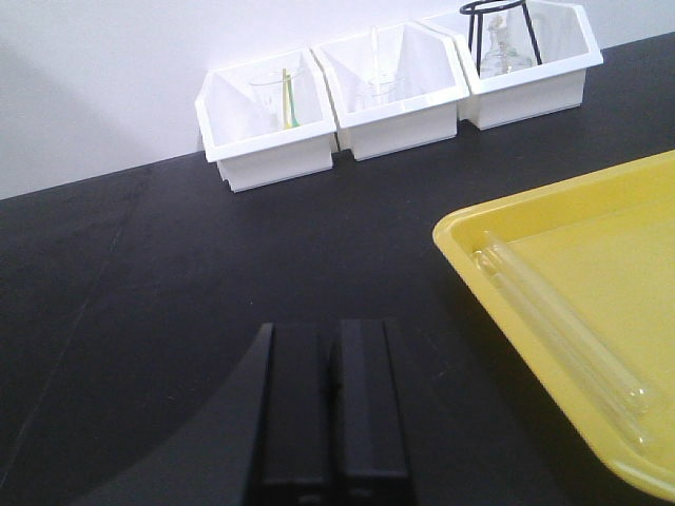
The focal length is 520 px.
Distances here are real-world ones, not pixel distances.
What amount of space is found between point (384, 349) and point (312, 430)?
2.4 centimetres

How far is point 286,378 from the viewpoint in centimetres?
9.3

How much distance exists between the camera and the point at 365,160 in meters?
0.643

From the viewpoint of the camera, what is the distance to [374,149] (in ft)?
2.095

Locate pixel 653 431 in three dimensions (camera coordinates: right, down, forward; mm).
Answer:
(164, 102, 265)

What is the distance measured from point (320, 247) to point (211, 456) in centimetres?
41.9

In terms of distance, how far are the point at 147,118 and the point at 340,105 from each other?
344 millimetres

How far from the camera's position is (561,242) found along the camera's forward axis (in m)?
0.411

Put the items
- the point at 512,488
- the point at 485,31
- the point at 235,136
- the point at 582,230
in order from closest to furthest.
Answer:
1. the point at 512,488
2. the point at 582,230
3. the point at 485,31
4. the point at 235,136

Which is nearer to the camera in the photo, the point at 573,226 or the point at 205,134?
the point at 573,226

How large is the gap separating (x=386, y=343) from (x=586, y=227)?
1.229 feet

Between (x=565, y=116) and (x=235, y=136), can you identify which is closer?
(x=565, y=116)

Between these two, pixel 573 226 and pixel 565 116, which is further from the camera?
pixel 565 116

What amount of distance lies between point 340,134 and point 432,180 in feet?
0.479

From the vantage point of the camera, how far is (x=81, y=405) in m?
0.372

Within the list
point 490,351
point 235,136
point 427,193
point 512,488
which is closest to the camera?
point 512,488

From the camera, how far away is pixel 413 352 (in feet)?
1.130

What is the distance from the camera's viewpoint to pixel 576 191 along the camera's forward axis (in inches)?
16.48

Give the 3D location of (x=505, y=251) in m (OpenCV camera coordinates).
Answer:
(0.139, 0.016, 0.408)

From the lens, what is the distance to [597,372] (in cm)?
30.2

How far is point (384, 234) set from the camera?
48.3 centimetres

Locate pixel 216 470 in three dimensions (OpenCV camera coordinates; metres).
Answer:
(-0.014, 0.031, 0.067)

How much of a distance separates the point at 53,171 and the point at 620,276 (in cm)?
77.8
